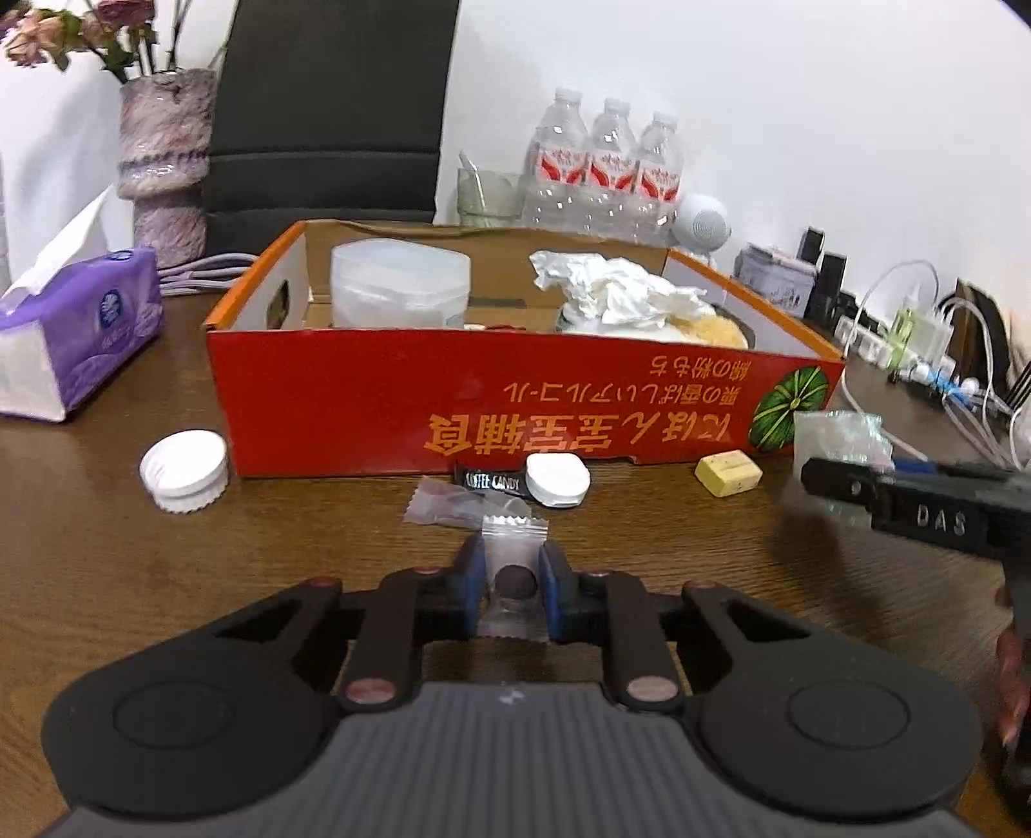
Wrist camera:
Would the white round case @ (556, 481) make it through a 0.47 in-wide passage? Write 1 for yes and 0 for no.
0
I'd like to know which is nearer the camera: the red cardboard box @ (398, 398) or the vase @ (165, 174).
the red cardboard box
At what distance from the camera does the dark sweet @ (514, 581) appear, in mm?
134 mm
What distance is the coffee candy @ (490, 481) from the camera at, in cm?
21 cm
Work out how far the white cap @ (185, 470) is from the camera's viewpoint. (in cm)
17 cm
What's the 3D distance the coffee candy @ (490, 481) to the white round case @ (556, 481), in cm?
3 cm
